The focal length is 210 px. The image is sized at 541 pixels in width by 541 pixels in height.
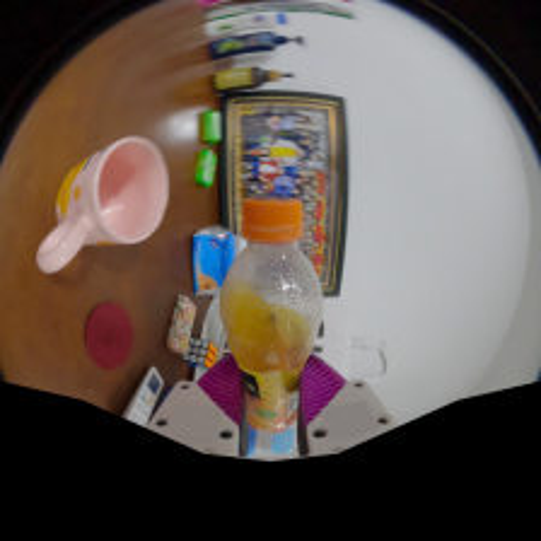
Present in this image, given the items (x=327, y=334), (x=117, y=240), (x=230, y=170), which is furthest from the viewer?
(x=230, y=170)

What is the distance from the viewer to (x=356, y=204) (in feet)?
2.311

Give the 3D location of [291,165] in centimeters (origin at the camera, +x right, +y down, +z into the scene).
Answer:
(6.2, -33.5, 62.1)

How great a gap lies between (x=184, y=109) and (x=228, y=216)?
0.374 m

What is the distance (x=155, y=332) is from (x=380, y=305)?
2.762 feet

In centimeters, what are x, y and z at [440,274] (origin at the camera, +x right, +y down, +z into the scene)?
(78.2, 2.2, 73.8)

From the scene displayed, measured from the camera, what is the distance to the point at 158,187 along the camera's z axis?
0.211 m

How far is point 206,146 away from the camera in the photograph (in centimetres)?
50.9

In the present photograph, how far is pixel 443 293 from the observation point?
0.764m

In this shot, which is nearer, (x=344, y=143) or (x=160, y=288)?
(x=160, y=288)

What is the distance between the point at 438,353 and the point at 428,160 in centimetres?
106.4

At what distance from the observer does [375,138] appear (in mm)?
605

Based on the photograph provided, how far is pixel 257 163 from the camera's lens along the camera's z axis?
616 millimetres

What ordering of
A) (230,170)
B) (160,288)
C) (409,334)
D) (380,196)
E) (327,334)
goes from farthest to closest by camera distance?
(409,334), (380,196), (230,170), (327,334), (160,288)

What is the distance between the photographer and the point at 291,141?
0.590m

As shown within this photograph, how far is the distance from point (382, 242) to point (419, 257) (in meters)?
0.197

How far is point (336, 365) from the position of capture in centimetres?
50.2

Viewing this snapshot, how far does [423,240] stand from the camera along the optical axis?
706 mm

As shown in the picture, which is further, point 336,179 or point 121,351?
point 336,179

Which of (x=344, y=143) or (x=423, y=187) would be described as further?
(x=423, y=187)

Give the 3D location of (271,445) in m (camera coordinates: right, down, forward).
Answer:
(0.000, 0.331, 0.289)

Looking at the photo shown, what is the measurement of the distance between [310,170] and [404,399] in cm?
153.3

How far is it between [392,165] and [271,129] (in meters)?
0.466
